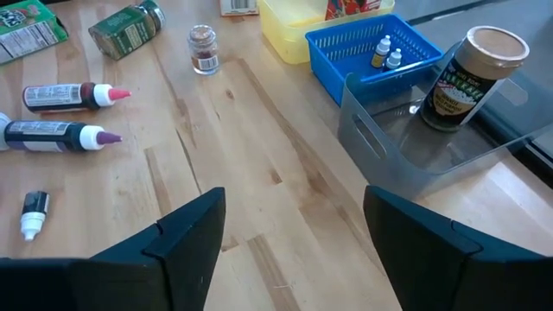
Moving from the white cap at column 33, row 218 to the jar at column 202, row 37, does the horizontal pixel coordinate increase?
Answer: yes
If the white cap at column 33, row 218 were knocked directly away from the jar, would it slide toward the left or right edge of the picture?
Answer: left
